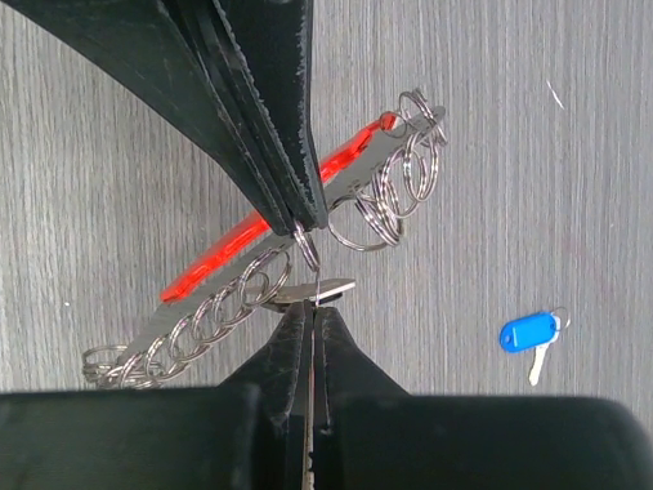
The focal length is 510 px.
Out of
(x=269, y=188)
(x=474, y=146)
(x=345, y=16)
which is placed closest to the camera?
(x=269, y=188)

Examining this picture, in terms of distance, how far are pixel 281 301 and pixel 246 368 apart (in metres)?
0.061

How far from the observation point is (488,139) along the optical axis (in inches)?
13.25

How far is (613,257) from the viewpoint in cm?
38.8

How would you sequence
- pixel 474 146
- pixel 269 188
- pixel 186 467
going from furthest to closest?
pixel 474 146, pixel 269 188, pixel 186 467

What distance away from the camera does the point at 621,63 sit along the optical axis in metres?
0.381

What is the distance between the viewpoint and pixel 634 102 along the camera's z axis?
1.275 ft

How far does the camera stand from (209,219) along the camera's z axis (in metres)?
0.269

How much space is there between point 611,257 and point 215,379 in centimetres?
30.9

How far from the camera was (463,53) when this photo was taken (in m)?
0.325

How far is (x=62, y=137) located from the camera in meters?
0.240

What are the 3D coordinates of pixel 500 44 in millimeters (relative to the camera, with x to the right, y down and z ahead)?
(116, -133, 337)

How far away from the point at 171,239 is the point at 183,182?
30mm

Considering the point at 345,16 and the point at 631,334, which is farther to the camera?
the point at 631,334

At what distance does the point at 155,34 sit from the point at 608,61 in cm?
39.2

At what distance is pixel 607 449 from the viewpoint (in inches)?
1.25

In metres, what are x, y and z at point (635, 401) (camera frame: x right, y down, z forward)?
(0.253, 0.128, 0.407)

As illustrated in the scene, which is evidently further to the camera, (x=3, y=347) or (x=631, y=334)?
(x=631, y=334)

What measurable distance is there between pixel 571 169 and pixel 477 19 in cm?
12.7

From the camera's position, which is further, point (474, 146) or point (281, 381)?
point (474, 146)

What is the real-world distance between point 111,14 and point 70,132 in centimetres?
19.0

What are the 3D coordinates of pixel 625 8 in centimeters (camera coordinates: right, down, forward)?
(22.5, -17.8, 38.0)

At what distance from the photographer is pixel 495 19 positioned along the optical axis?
0.334 metres
